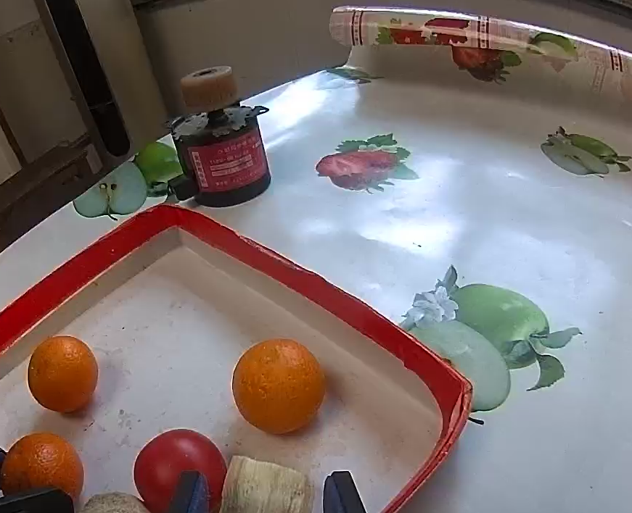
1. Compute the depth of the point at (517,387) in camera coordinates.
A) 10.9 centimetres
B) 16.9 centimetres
B)
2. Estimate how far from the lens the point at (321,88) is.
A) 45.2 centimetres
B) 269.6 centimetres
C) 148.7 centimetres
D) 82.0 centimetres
A)
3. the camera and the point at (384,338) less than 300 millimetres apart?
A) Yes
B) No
A)
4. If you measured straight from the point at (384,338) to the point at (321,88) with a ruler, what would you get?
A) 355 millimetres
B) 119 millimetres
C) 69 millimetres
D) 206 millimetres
A)
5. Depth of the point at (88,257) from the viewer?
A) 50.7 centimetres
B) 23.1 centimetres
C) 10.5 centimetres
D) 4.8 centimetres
B)
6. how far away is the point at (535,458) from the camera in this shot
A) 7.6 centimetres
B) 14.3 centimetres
B)
